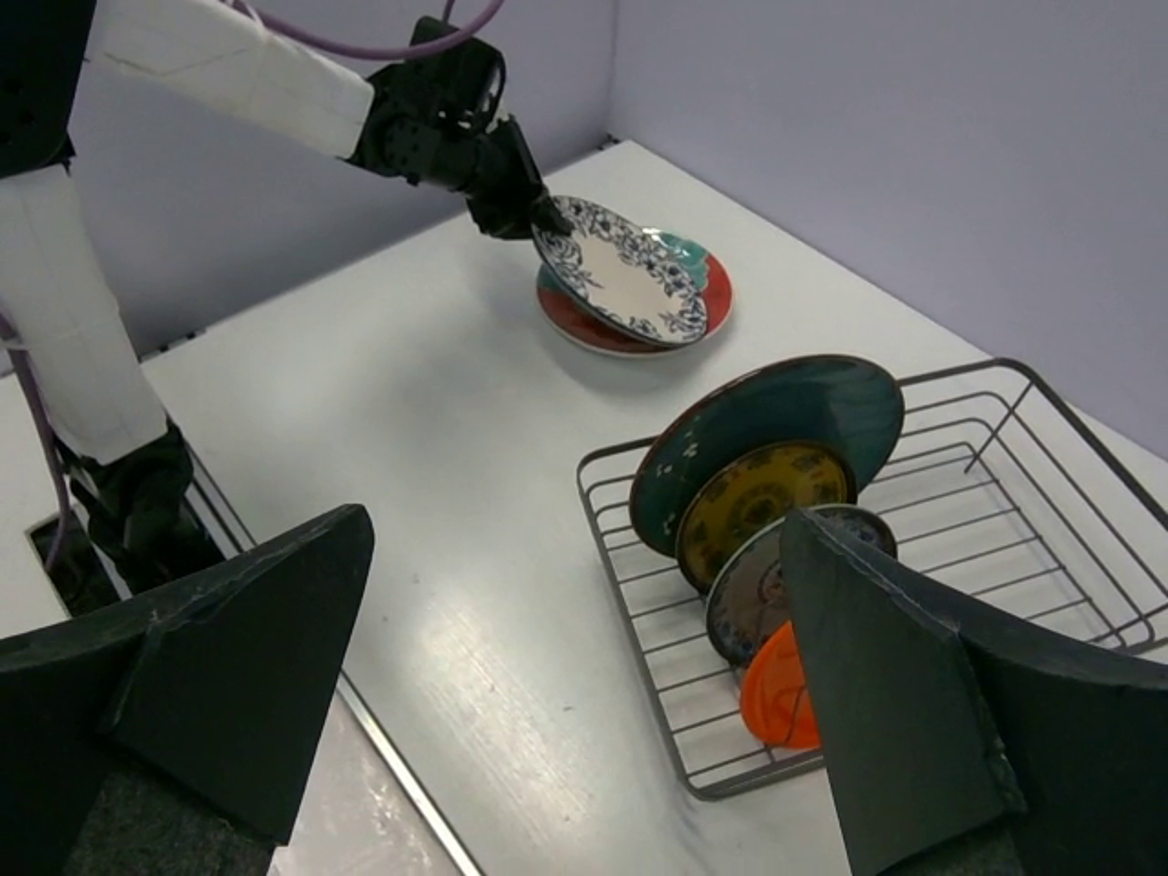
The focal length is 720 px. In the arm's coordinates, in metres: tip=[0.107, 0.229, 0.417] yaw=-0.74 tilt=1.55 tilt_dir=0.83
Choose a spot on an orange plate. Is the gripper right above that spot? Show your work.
Orange plate: at (776, 698)
Where the gripper would land: (591, 853)
Gap right in the picture ≈ 0.119 m
Gap up in the picture ≈ 0.080 m
Picture right, in the arm's axes = (cos(yaw), sin(yaw)) = (cos(-0.74), sin(-0.74)) = (0.738, -0.674)
Picture up, in the arm's axes = (-sin(yaw), cos(yaw)) = (0.674, 0.738)
Move = gap right × picture right + gap up × picture up = 0.119 × (0.738, -0.674) + 0.080 × (0.674, 0.738) = (0.142, -0.021) m
New position = tip + move = (0.107, 0.229) + (0.142, -0.021) = (0.249, 0.208) m
Length of the move = √(0.142² + (-0.021)²) = 0.144 m
Lined up (within 0.02 m)? 0.144 ≥ 0.02, so no
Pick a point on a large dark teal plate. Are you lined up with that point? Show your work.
Large dark teal plate: at (842, 402)
Where the gripper would land: (591, 853)
Gap right in the picture ≈ 0.168 m
Gap up in the picture ≈ 0.245 m
Picture right, in the arm's axes = (cos(yaw), sin(yaw)) = (cos(-0.74), sin(-0.74)) = (0.738, -0.674)
Picture up, in the arm's axes = (-sin(yaw), cos(yaw)) = (0.674, 0.738)
Move = gap right × picture right + gap up × picture up = 0.168 × (0.738, -0.674) + 0.245 × (0.674, 0.738) = (0.289, 0.068) m
New position = tip + move = (0.107, 0.229) + (0.289, 0.068) = (0.396, 0.297) m
Length of the move = √(0.289² + 0.068²) = 0.297 m
Lined up (within 0.02 m)? 0.297 ≥ 0.02, so no
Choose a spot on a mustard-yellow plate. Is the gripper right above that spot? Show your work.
Mustard-yellow plate: at (776, 479)
Where the gripper would land: (591, 853)
Gap right in the picture ≈ 0.131 m
Gap up in the picture ≈ 0.224 m
Picture right, in the arm's axes = (cos(yaw), sin(yaw)) = (cos(-0.74), sin(-0.74)) = (0.738, -0.674)
Picture up, in the arm's axes = (-sin(yaw), cos(yaw)) = (0.674, 0.738)
Move = gap right × picture right + gap up × picture up = 0.131 × (0.738, -0.674) + 0.224 × (0.674, 0.738) = (0.248, 0.077) m
New position = tip + move = (0.107, 0.229) + (0.248, 0.077) = (0.355, 0.306) m
Length of the move = √(0.248² + 0.077²) = 0.260 m
Lined up (within 0.02 m)? 0.260 ≥ 0.02, so no
